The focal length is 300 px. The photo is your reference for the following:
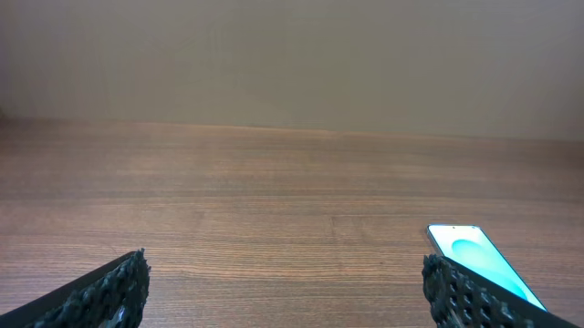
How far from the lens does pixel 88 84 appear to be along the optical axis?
1.905 ft

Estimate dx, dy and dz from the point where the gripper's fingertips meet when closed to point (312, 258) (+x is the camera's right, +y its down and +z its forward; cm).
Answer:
(2.3, 6.9, 23.1)

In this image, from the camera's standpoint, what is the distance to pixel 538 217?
1.363 ft

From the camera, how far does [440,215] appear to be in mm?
406

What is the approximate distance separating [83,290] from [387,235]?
0.345m

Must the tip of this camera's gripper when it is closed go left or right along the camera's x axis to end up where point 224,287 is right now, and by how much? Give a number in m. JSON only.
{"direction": "left", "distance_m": 0.065}

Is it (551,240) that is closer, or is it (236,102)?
(551,240)

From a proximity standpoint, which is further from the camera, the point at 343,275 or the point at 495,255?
the point at 495,255

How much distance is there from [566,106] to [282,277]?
72.5cm

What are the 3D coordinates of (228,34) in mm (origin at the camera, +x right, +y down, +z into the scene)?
(-118, -241, 542)

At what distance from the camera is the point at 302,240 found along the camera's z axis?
34.9 centimetres

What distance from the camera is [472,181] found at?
489 millimetres

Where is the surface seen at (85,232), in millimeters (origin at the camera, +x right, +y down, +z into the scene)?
(-240, 78, 338)

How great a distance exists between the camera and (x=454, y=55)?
0.569 m

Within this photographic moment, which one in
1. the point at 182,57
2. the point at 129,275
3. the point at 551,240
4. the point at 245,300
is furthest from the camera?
the point at 182,57

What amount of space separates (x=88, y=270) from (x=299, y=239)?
0.729ft

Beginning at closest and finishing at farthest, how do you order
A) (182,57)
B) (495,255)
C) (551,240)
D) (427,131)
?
(495,255), (551,240), (182,57), (427,131)

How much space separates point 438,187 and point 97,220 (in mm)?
484

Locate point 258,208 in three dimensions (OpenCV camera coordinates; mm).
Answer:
(-46, 58, 398)

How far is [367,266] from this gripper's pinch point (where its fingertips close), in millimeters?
252

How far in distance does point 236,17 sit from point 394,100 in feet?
1.146

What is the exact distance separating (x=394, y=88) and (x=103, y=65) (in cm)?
57.4

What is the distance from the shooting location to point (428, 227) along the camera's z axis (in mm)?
377

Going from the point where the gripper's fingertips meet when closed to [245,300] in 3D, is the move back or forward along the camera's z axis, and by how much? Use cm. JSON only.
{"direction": "forward", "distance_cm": 18.1}

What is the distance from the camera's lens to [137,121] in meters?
0.620

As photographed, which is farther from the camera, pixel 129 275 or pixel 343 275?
pixel 343 275

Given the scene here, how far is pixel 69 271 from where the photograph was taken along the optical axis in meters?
0.291
